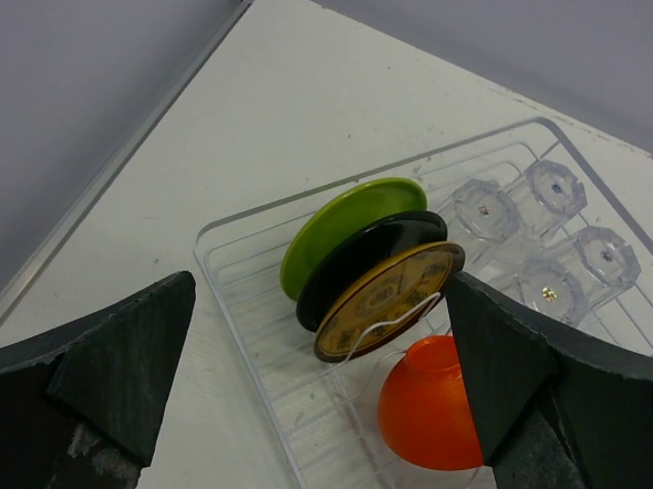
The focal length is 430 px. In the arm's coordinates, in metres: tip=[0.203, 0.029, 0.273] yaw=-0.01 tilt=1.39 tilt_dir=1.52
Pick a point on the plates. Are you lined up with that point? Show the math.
Plates: at (350, 224)
Going straight down, the gripper lands at: (256, 417)
Offset right in the image ~ 0.049 m
Offset up in the image ~ 0.119 m
Image right, in the arm's axes = (cos(yaw), sin(yaw)) = (cos(-0.01), sin(-0.01)) = (1.000, -0.010)
Image up, in the arm's axes = (-sin(yaw), cos(yaw)) = (0.010, 1.000)
Move = offset right * image right + offset up * image up = 0.049 * (1.000, -0.010) + 0.119 * (0.010, 1.000) = (0.050, 0.119) m
Goal = tip + move = (0.203, 0.029) + (0.050, 0.119) = (0.253, 0.148) m
Length of the move = sqrt(0.050**2 + 0.119**2) = 0.129 m
Lined up (within 0.02 m)? 0.129 >= 0.02, so no
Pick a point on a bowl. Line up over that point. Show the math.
Bowl: at (427, 407)
Going straight down, the gripper lands at: (256, 417)
Offset right in the image ~ 0.111 m
Offset up in the image ~ -0.005 m (measured parallel to the ground, though from here the point appears above the landing spot)
Image right, in the arm's axes = (cos(yaw), sin(yaw)) = (cos(-0.01), sin(-0.01)) = (1.000, -0.010)
Image up, in the arm's axes = (-sin(yaw), cos(yaw)) = (0.010, 1.000)
Move = offset right * image right + offset up * image up = 0.111 * (1.000, -0.010) + (-0.005) * (0.010, 1.000) = (0.111, -0.006) m
Goal = tip + move = (0.203, 0.029) + (0.111, -0.006) = (0.314, 0.023) m
Length of the move = sqrt(0.111**2 + (-0.006)**2) = 0.111 m
Already lined up (within 0.02 m)? 0.111 >= 0.02, so no
